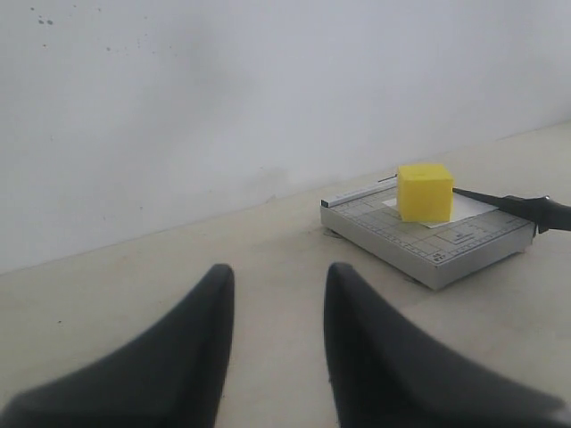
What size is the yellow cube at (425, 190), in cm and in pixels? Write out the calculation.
Real size: about 7.9 cm
Edge pixels: (425, 164), (425, 221)
Size in the image = 221 - 164 = 57 px
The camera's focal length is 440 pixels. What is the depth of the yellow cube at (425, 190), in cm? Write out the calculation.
Distance from the camera = focal length * real size / size in the image = 440 * 7.9 / 57 = 61.0 cm
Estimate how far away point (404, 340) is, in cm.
7.7
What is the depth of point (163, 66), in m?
0.619
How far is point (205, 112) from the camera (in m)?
0.670
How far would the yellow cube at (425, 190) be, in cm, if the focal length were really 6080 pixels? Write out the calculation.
Distance from the camera = focal length * real size / size in the image = 6080 * 7.9 / 57 = 842.7 cm
